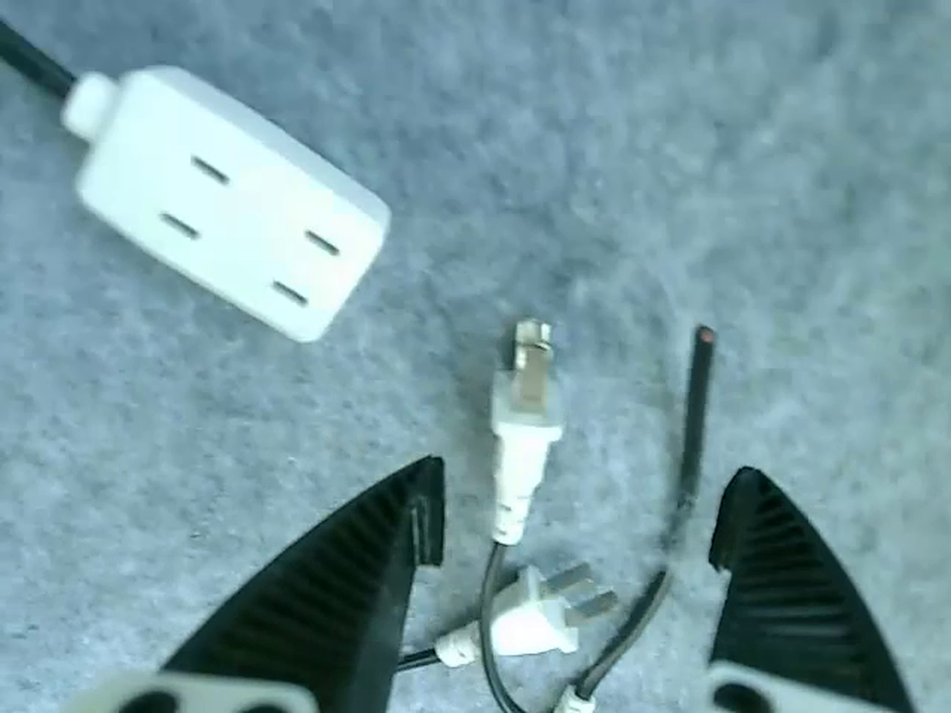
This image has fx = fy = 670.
### Ignore everything else; how wide is the white outlet block? Round it.
Approx. 3 centimeters.

### Guess how far the white outlet block is from the lens. Round it.
Approx. 12 centimeters.

